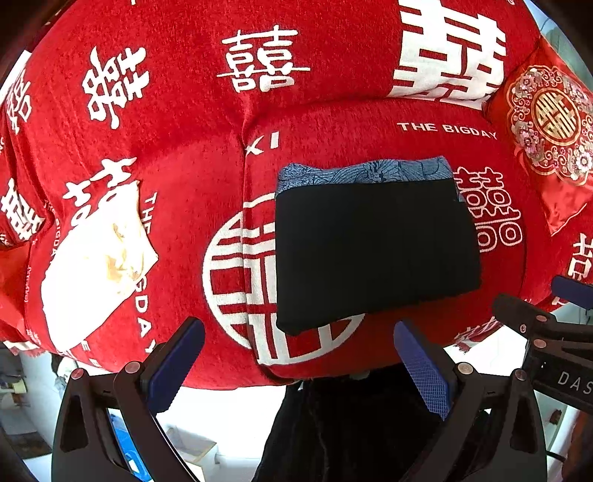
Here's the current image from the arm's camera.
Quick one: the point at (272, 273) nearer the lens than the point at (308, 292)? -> No
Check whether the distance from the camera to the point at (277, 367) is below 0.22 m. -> No
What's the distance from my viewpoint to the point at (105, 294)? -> 0.329 m
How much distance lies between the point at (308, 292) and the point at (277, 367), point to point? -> 0.169 m
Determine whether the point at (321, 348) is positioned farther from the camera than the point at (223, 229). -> No
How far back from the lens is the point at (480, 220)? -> 0.308 m
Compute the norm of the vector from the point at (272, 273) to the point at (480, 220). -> 0.376 m
